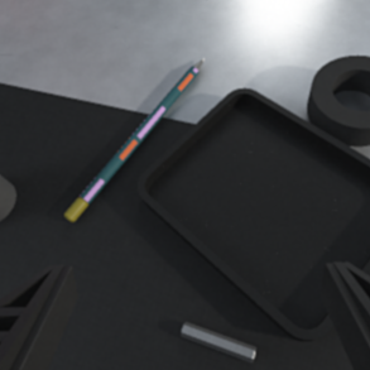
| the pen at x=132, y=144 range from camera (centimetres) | 23.0 |
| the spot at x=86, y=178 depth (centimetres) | 23.1 |
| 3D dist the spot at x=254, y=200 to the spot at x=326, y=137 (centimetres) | 5.6 |
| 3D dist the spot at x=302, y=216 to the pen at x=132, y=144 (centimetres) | 11.3 |
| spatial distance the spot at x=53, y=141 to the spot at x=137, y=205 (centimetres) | 8.2 |
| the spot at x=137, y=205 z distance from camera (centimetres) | 21.7 |
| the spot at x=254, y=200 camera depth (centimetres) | 20.4 |
